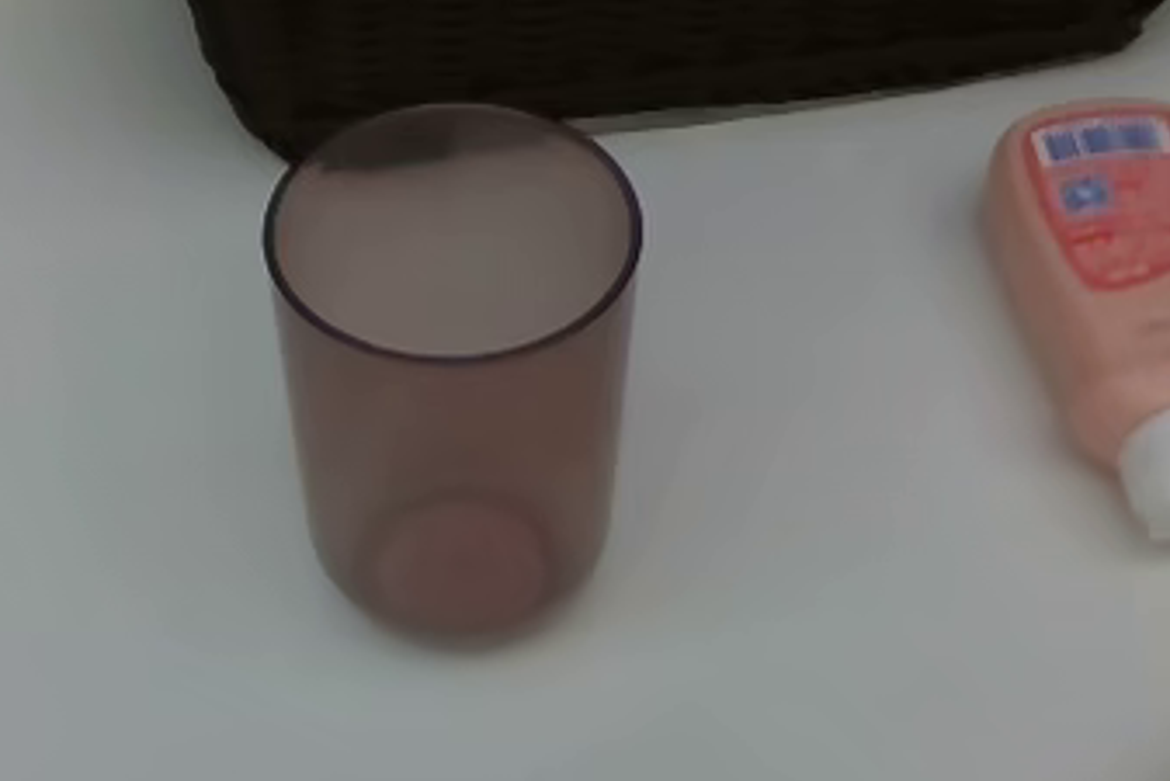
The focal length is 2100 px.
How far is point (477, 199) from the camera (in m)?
0.403
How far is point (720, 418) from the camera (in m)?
0.473
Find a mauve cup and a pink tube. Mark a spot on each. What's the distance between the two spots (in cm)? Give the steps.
Mauve cup: pixel (456, 369), depth ≈ 35.7 cm
Pink tube: pixel (1130, 307), depth ≈ 44.3 cm
Offset in the image plane ≈ 14.5 cm
Depth offset = 44.3 - 35.7 = 8.6 cm
Distance = sqrt(offset in the image plane^2 + depth offset^2) = sqrt(14.5^2 + 8.6^2) = 16.9 cm
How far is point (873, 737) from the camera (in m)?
0.420
